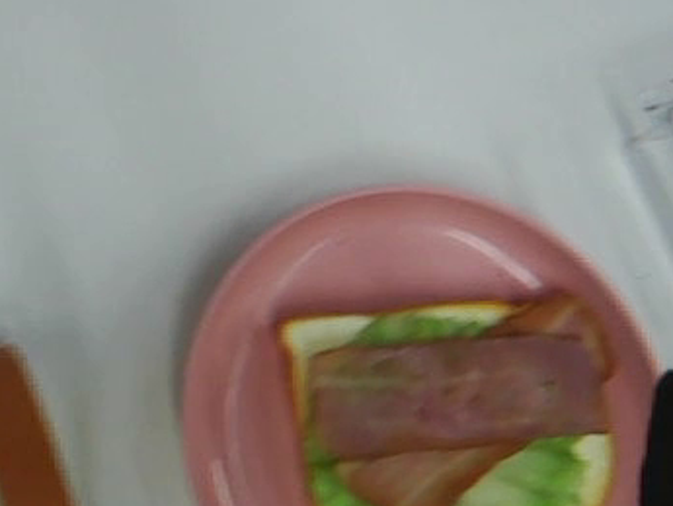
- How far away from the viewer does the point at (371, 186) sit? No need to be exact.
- 0.45 meters
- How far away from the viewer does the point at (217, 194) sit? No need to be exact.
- 0.43 meters
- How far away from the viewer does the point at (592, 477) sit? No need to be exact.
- 0.42 meters
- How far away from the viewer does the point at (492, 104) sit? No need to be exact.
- 0.47 meters
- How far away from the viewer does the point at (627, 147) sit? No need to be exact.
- 0.48 meters
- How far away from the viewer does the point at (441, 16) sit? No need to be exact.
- 0.47 meters
